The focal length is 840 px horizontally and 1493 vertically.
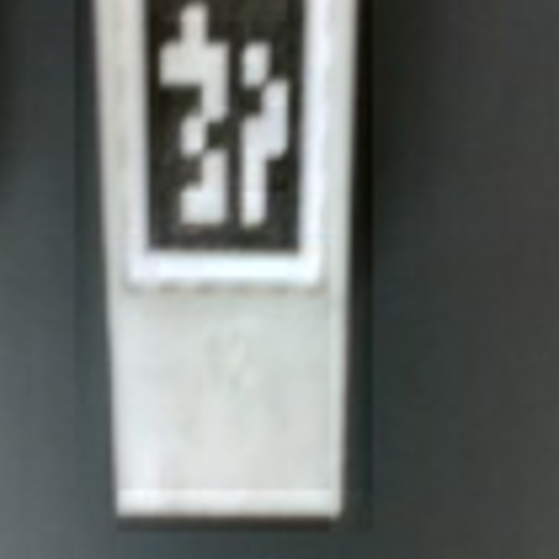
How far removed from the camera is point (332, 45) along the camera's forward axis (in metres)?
0.099

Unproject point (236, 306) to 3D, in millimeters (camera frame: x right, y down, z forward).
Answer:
(-5, 2, 107)

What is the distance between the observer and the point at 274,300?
0.107m

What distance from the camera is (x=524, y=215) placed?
13.6 centimetres

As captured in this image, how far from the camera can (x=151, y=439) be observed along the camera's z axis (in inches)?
4.35

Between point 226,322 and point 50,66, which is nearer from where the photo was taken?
point 226,322

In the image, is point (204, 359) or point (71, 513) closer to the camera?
point (204, 359)

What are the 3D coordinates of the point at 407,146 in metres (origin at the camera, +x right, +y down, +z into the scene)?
(0.020, -0.012, 0.134)

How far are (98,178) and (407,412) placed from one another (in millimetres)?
56

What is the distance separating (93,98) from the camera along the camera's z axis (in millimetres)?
132

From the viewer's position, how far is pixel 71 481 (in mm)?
147

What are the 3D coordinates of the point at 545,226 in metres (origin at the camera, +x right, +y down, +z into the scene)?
(0.043, -0.005, 0.137)

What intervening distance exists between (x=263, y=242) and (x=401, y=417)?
0.159 ft

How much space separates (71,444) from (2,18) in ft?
0.140

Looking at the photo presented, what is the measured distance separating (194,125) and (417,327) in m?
0.054

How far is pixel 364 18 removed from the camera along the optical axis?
5.09 inches

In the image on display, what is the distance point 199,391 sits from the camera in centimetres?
10.9

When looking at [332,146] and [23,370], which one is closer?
[332,146]

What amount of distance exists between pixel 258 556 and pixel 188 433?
1.74 inches

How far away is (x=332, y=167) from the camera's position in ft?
0.337
